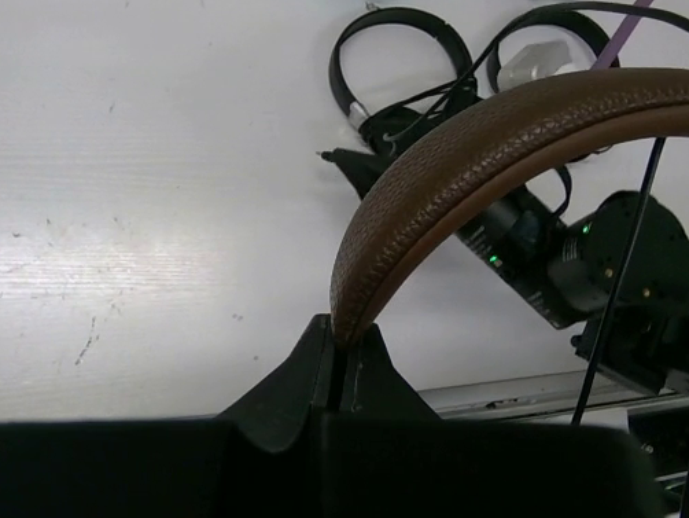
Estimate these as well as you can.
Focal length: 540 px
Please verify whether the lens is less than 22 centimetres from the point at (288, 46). Nope
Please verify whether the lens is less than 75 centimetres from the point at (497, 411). Yep
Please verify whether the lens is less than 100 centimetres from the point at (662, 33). Yep
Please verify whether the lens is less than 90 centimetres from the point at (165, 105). Yep
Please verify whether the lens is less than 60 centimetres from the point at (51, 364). Yep
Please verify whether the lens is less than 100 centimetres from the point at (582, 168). Yep
